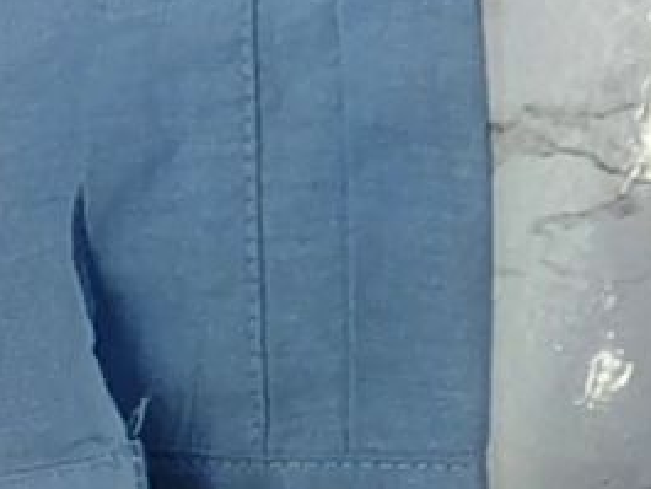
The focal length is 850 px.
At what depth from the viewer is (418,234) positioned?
130mm

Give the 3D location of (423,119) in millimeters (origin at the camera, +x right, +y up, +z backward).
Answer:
(15, 19, -129)

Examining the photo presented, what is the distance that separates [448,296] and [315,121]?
3.5 cm

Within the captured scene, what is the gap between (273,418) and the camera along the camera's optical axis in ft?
0.453

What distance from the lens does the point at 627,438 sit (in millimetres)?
117

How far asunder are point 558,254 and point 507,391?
22mm

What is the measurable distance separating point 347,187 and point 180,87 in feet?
0.114

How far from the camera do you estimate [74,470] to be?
0.470 ft

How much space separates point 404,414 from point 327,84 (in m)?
0.054

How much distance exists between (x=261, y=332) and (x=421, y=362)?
1.05 inches

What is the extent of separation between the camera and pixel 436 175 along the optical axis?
12.8 centimetres

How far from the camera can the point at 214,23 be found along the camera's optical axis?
141mm

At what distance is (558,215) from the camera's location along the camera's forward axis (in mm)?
122

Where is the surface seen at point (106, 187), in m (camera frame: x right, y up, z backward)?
(-0.039, 0.010, -0.146)

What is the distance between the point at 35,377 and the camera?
0.150 meters

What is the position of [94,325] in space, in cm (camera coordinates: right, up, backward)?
(-4.1, -1.4, -14.5)

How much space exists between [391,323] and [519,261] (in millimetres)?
22

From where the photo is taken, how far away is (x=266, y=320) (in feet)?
0.453
